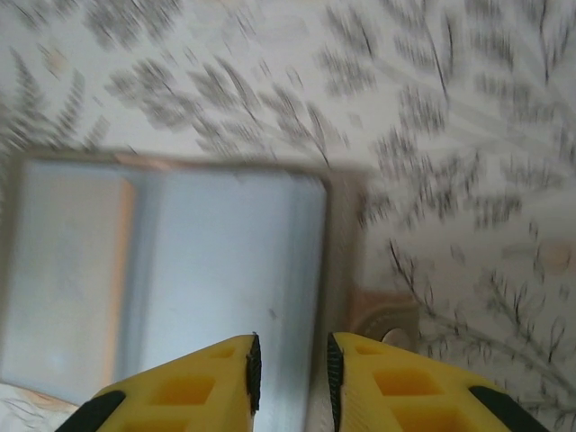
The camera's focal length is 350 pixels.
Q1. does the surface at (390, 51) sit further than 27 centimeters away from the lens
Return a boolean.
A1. false

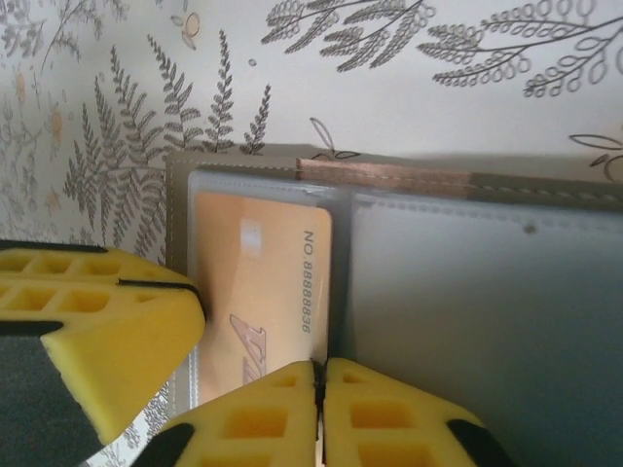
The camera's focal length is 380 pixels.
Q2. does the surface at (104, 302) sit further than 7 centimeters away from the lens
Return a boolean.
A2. true

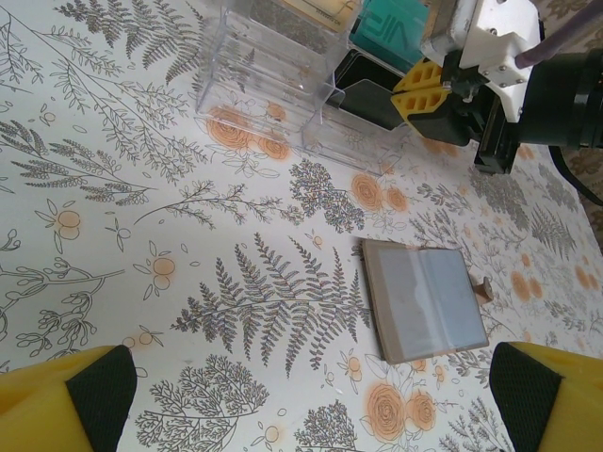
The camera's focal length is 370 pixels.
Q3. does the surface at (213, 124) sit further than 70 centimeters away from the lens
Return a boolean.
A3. false

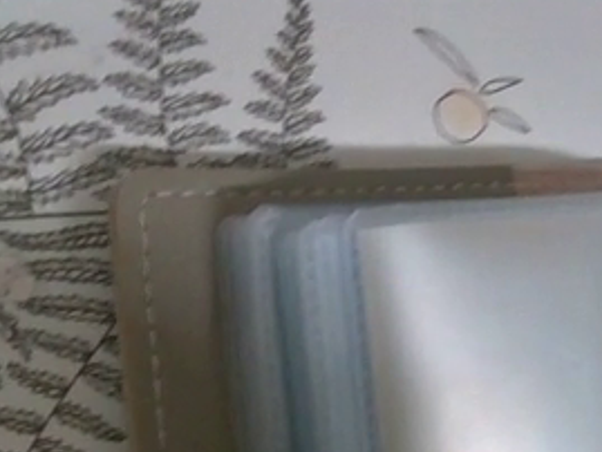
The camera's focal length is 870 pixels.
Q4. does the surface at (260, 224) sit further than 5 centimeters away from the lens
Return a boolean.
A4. true

